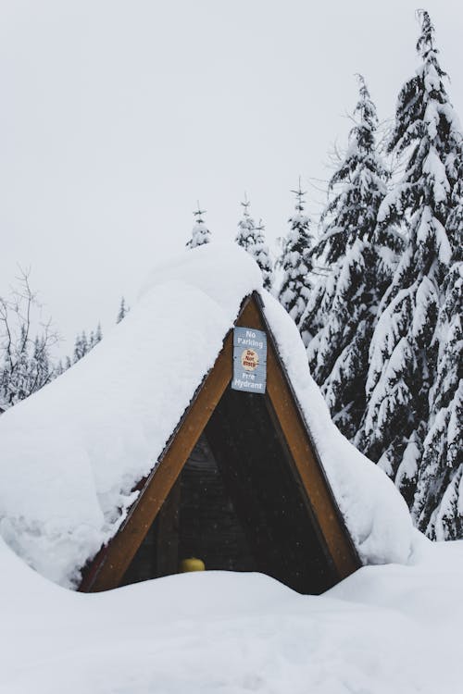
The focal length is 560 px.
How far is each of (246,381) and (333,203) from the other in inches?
492

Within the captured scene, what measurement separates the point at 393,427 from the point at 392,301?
2.82 m

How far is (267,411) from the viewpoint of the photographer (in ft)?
15.1

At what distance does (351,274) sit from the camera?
14.4 meters

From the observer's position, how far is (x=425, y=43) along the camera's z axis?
12.7 metres

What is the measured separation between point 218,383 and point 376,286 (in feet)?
37.8

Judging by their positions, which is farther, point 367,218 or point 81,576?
point 367,218

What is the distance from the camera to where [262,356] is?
14.3ft

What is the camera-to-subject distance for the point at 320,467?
4.38 metres

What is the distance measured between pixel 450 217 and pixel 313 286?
8219 millimetres

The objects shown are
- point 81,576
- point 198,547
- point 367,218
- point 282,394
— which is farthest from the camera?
point 367,218

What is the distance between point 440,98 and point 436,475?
8.30 meters

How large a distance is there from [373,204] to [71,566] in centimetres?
1371

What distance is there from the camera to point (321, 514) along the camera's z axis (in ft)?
14.2

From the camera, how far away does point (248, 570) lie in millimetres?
6133

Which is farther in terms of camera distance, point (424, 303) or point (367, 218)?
point (367, 218)

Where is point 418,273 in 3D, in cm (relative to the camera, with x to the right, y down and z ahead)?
(416, -164, 1251)

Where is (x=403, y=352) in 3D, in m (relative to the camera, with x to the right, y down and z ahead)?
(3.60, 0.11, 11.76)

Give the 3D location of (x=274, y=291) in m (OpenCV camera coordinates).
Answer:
(1.57, -2.01, 20.50)

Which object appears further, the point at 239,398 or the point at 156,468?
the point at 239,398

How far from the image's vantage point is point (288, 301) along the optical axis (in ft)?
61.1

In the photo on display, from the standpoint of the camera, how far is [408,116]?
516 inches

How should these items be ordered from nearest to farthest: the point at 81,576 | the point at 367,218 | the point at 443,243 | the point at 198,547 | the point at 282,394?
1. the point at 81,576
2. the point at 282,394
3. the point at 198,547
4. the point at 443,243
5. the point at 367,218
